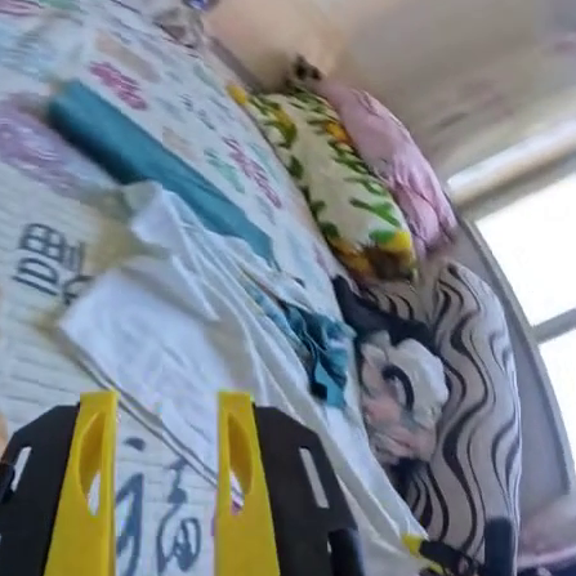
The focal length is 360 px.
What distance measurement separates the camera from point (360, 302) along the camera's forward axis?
1185 millimetres

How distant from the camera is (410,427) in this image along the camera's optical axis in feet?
2.799

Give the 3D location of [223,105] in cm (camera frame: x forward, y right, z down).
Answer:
(117.8, -17.6, -62.8)

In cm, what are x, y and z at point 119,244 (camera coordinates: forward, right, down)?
(34.9, -16.9, -5.2)

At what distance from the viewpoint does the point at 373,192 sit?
4.821 ft

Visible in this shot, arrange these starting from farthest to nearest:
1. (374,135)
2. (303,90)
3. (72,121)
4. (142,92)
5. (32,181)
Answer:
(303,90), (374,135), (142,92), (72,121), (32,181)

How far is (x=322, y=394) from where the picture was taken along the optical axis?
0.591m

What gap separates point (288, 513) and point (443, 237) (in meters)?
1.924

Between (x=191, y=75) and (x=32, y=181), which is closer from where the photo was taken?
(x=32, y=181)

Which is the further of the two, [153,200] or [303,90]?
[303,90]

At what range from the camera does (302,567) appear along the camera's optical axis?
0.059 m

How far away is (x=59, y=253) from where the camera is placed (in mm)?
278

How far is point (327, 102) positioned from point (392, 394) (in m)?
1.581

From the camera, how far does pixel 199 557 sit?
0.789ft

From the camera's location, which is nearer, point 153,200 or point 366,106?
point 153,200

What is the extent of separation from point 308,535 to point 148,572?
222 millimetres

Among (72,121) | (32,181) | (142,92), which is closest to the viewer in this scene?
(32,181)

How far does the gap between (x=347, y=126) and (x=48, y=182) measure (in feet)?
5.382

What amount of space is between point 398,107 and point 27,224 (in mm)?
2441

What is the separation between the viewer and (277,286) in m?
0.621

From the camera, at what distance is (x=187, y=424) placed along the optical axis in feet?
1.002

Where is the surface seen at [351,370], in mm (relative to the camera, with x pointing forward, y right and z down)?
(887, 159, 193)
